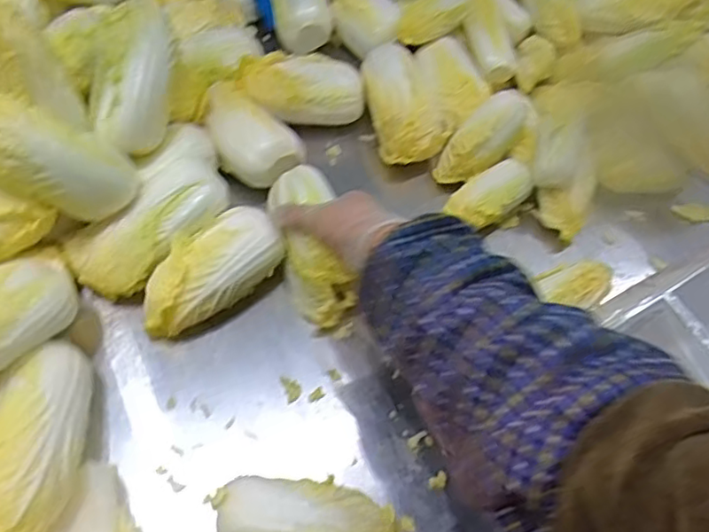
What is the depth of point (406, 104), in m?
0.65
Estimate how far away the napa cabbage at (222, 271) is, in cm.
55.6
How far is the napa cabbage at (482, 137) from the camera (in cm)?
66.0
